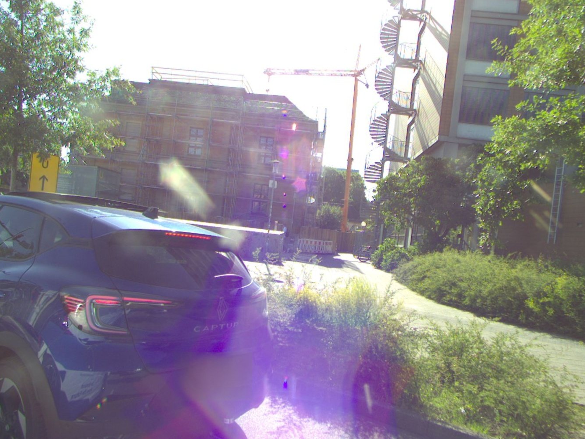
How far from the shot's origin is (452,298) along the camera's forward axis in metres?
11.8

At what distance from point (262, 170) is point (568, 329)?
103 feet

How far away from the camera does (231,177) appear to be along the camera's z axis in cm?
3852

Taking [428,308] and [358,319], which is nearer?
[358,319]

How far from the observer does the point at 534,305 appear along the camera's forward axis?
9.22 m

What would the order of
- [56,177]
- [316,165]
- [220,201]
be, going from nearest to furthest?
[56,177] → [220,201] → [316,165]

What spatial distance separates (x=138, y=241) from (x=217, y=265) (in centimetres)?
57

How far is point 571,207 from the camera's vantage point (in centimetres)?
1951

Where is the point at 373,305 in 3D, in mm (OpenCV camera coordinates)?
(915, 938, 4876)

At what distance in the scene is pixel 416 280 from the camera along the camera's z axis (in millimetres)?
14566

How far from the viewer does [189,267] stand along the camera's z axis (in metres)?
2.55

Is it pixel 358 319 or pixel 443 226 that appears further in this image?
pixel 443 226

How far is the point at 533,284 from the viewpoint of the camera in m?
9.85

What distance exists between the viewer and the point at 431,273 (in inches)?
547

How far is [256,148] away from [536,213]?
2328 cm

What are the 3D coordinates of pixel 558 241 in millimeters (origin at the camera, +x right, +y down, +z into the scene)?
(12109, 962, 20002)

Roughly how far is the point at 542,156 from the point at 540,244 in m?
19.3

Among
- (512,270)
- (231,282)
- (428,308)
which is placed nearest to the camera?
(231,282)

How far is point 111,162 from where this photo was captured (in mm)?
39348

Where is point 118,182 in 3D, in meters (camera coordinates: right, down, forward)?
(-13.04, -2.67, 32.31)

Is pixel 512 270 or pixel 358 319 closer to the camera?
pixel 358 319

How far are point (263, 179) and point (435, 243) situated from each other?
1829 centimetres

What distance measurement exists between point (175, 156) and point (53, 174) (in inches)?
1148
